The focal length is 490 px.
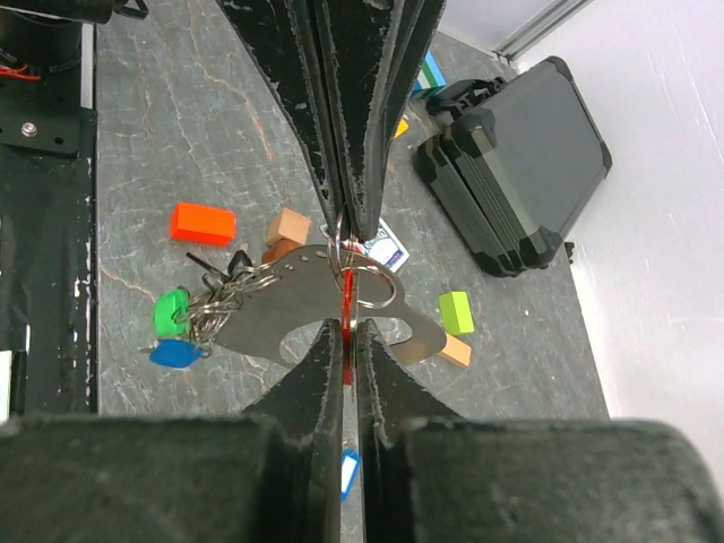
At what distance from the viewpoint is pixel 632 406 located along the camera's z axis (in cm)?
75.0

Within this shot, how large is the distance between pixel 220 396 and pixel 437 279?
0.307 meters

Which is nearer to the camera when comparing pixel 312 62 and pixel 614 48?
pixel 312 62

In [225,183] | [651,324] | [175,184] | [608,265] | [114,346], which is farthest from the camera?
[608,265]

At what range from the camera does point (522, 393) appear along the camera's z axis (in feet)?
2.105

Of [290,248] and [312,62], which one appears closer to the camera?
[312,62]

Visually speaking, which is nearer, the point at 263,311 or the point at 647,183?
the point at 263,311

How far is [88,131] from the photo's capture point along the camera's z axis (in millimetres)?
409

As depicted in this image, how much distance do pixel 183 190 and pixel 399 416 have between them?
41.6cm

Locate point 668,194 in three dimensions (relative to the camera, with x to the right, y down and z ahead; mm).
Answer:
(455, -115, 729)

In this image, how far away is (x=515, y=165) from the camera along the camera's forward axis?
597mm

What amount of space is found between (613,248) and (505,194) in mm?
320

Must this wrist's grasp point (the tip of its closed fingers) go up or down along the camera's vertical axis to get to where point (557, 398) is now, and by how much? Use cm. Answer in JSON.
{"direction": "down", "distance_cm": 16.0}

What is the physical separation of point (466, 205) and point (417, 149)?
3.74 inches

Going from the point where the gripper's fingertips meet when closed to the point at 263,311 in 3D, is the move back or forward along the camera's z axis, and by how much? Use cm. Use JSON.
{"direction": "forward", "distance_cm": 5.6}

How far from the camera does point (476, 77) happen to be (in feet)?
2.654

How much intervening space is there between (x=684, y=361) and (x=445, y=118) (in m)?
0.492

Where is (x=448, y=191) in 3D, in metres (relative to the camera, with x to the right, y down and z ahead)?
(0.109, -0.101, 0.619)

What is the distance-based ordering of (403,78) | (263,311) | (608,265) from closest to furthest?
(403,78)
(263,311)
(608,265)

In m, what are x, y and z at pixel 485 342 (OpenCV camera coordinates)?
(0.158, 0.091, 0.628)

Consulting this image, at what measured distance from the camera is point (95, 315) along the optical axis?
1.220 feet

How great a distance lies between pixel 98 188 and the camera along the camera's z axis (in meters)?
0.401

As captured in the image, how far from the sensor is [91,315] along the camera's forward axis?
14.58 inches

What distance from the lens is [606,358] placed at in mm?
777

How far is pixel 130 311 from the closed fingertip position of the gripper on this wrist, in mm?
300

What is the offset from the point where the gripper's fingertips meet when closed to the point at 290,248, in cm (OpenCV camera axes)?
(-6.4, -3.9, 31.1)

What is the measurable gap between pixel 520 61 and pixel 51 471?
1047 mm
